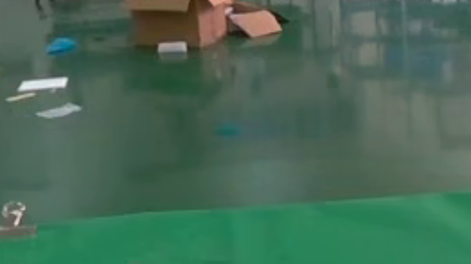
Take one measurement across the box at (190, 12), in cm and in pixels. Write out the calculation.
Real span ≈ 59.2 cm
Edges: (132, 18), (225, 10)
Apparent span = √((225 - 132)² + (18 - 10)²) = 93 px
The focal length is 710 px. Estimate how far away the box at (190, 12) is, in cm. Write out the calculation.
Distance from the camera = focal length × real span / apparent span = 710 × 59.2 / 93 = 452.0 cm
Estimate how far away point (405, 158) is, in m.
2.887
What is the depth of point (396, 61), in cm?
416.7
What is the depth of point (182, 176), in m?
2.831
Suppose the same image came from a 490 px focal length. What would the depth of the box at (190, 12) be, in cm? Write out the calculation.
Distance from the camera = focal length × real span / apparent span = 490 × 59.2 / 93 = 311.9 cm
